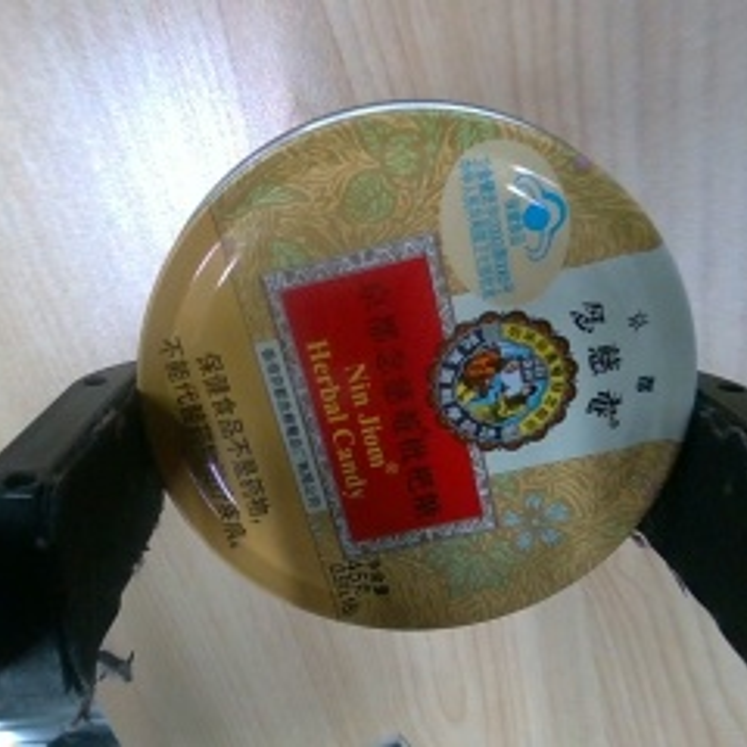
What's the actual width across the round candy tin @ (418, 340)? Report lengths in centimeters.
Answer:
That'd be about 6.6 cm.
